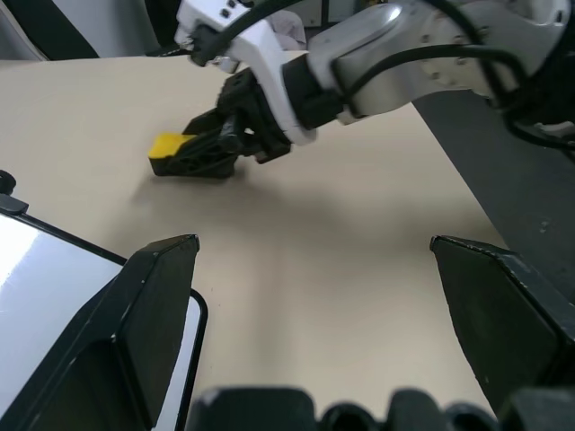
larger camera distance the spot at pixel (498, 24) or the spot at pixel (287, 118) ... spot at pixel (287, 118)
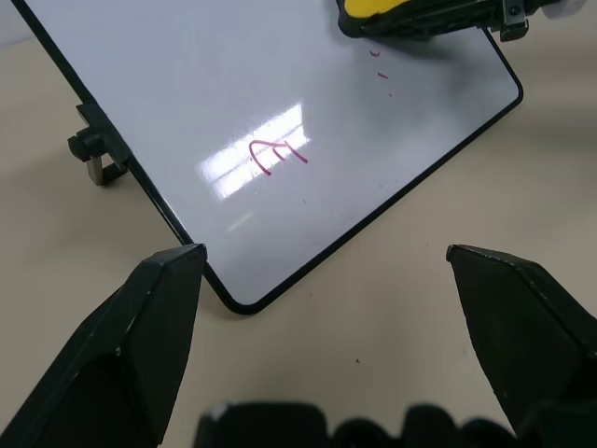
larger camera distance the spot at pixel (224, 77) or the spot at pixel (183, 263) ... spot at pixel (224, 77)
